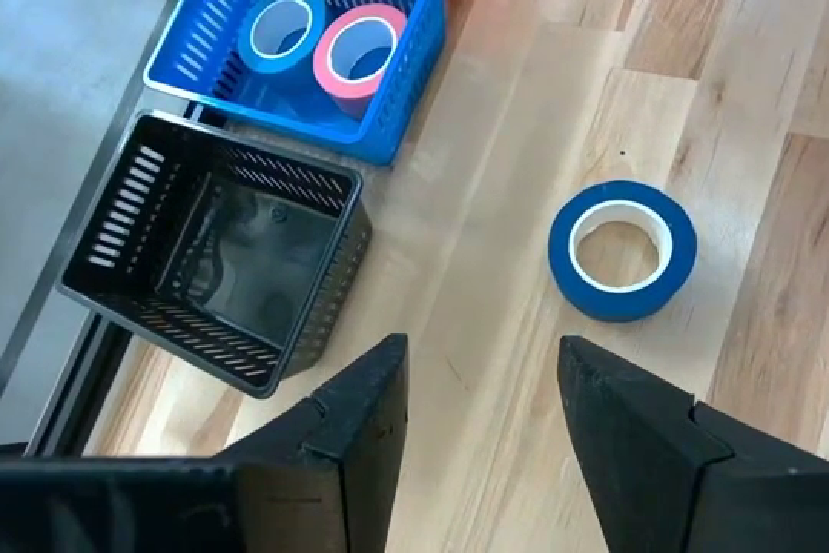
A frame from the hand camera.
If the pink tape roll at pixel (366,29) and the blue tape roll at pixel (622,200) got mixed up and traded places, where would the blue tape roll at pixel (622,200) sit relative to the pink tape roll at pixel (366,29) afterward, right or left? Left
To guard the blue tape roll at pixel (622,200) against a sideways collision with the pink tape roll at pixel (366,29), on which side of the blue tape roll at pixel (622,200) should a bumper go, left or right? Left
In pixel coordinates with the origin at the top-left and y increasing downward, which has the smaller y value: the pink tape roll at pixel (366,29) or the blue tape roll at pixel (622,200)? The pink tape roll
